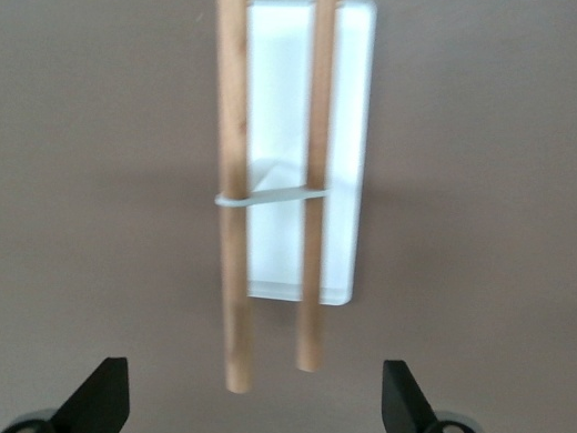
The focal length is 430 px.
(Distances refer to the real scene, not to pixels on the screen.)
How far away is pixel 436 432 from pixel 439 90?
26.5 centimetres

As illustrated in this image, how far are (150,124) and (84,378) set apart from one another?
0.27 meters

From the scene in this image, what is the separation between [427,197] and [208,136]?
0.598ft

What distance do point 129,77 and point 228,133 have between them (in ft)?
0.59

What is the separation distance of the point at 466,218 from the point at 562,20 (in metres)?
0.15

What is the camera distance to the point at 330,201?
0.35 m

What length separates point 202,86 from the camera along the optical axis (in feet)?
1.10

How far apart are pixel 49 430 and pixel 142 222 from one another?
284 mm

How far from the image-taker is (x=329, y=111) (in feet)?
0.76

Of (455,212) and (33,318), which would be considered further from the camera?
(33,318)

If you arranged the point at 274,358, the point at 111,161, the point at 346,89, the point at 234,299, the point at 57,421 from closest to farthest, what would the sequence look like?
the point at 57,421, the point at 234,299, the point at 346,89, the point at 111,161, the point at 274,358

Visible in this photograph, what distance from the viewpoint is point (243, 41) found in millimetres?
202

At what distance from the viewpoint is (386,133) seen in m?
0.33

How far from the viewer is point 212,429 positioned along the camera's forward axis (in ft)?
1.43

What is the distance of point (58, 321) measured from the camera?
0.42 metres

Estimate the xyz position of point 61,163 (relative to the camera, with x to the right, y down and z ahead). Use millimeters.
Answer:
(-199, -46, 372)

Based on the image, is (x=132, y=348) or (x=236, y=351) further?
(x=132, y=348)

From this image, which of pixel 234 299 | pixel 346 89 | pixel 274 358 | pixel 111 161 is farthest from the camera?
pixel 274 358

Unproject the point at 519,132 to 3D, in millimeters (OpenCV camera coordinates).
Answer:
(171, -62, 315)

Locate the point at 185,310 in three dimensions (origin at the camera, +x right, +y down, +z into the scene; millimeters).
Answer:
(-95, 87, 399)

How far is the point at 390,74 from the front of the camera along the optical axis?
316mm

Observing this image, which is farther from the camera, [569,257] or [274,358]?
[274,358]

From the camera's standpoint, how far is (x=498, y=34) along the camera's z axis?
0.980ft
